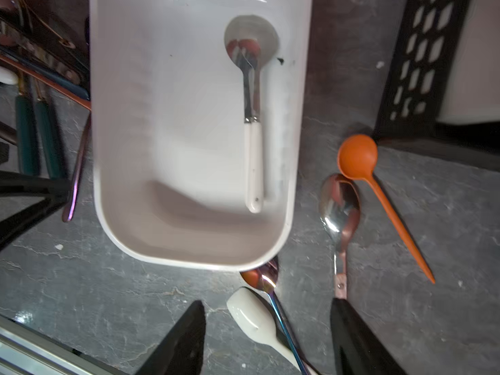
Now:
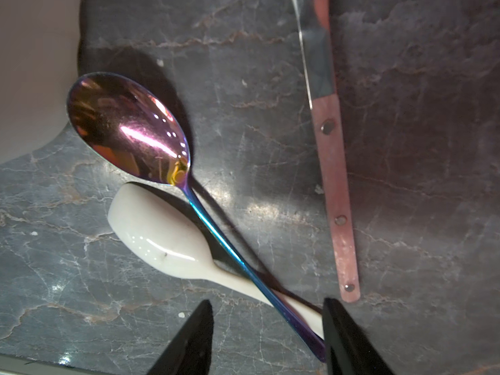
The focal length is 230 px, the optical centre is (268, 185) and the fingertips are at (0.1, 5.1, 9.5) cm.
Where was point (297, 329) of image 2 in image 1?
out of view
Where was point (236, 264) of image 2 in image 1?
[285, 340]
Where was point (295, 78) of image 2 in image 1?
[329, 260]
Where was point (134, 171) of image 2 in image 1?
[250, 282]
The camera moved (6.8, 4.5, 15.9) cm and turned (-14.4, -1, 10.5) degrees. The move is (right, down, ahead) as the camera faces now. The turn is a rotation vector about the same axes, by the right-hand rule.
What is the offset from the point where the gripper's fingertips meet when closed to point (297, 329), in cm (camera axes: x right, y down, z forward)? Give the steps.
Match in image 1: out of view, so can't triangulate
Depth ~ 15.7 cm
Right of the camera ~ 2.0 cm
Down from the camera ~ 9.2 cm
Offset = (right, down, depth) - fingertips = (2.0, 9.2, 15.7) - (0.1, 5.1, 9.5) = (1.9, 4.1, 6.2) cm
Is that point where the fingertips would close? no
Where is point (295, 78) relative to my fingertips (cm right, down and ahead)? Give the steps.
Match in image 1: (329, 260)
Lens distortion: small, but non-square pixels can throw off triangulation
Depth ~ 10.6 cm
Right of the camera ~ 1.3 cm
Down from the camera ~ -4.6 cm
Offset = (right, down, depth) - fingertips = (1.3, -4.6, 10.6) - (0.1, 5.1, 9.5) = (1.2, -9.7, 1.1) cm
Is that point where the fingertips would close? no
